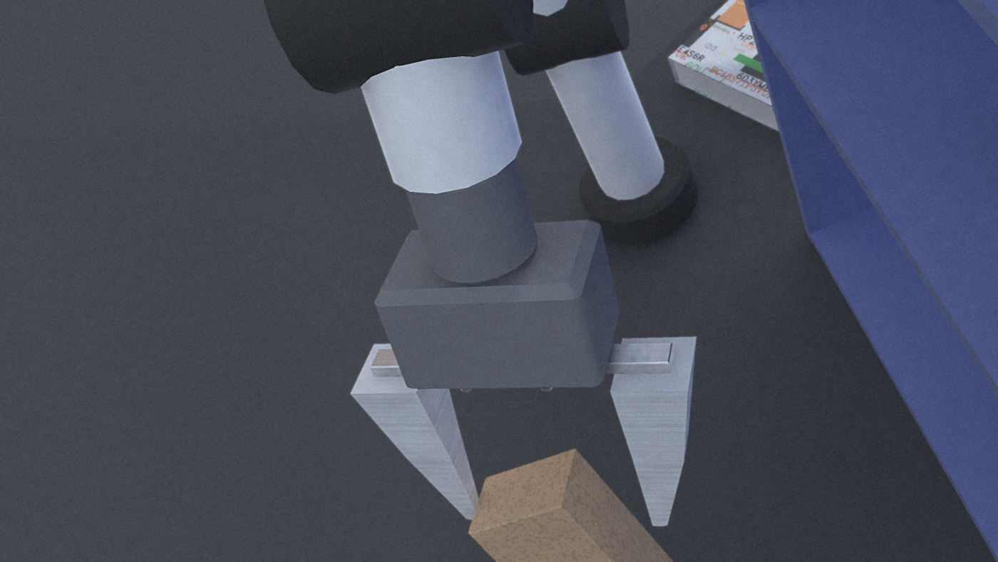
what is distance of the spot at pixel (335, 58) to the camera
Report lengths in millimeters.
355 millimeters
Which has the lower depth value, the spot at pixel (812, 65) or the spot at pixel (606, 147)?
the spot at pixel (812, 65)
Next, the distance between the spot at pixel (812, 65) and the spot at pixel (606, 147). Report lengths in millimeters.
214 millimeters
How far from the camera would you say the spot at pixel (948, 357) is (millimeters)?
673 millimeters
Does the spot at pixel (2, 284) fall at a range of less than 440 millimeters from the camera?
no
